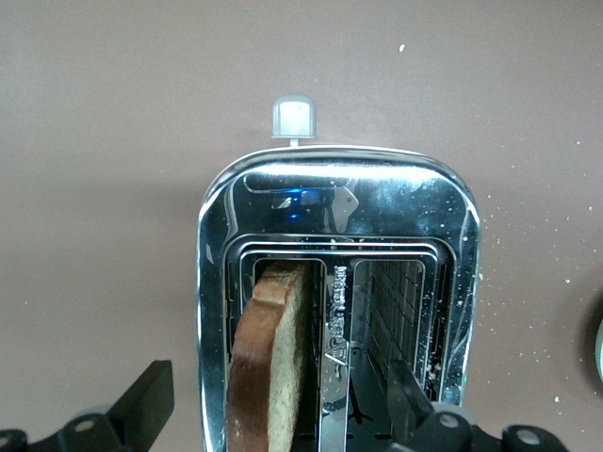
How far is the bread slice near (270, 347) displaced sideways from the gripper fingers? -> 0.4 cm to the left
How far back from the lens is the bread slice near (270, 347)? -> 15.4 cm
